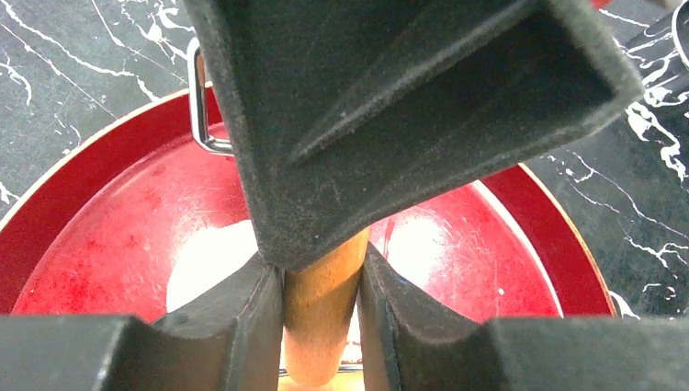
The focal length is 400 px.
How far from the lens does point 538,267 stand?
0.223 m

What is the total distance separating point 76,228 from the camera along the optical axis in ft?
0.583

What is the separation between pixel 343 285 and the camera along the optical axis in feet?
0.375

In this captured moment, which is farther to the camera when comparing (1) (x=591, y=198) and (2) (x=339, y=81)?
(1) (x=591, y=198)

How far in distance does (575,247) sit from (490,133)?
17.5 cm

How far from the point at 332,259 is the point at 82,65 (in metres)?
0.182

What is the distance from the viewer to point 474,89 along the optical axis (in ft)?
0.220

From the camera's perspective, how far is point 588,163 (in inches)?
10.04

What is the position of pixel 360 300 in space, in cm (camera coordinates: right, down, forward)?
(0.5, 3.1, 11.8)

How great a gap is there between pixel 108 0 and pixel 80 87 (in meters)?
0.054

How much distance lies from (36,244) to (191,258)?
0.066 meters

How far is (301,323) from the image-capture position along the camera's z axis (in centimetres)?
12.3

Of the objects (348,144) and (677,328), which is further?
(348,144)

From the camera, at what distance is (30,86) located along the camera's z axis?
0.190m

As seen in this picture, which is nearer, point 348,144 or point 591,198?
point 348,144

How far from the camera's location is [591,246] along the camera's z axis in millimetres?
241

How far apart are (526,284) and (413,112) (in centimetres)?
18.4

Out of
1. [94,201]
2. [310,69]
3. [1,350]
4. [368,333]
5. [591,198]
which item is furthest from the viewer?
[591,198]

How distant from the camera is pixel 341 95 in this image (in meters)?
0.067

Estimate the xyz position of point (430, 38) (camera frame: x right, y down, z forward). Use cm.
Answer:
(1.2, -2.2, 5.6)

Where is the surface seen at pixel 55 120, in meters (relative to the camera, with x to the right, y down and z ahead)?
(-0.144, -0.038, 0.190)

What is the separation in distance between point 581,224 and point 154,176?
0.243m

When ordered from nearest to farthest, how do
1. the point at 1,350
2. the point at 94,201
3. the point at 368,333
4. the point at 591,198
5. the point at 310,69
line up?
the point at 1,350, the point at 310,69, the point at 368,333, the point at 94,201, the point at 591,198
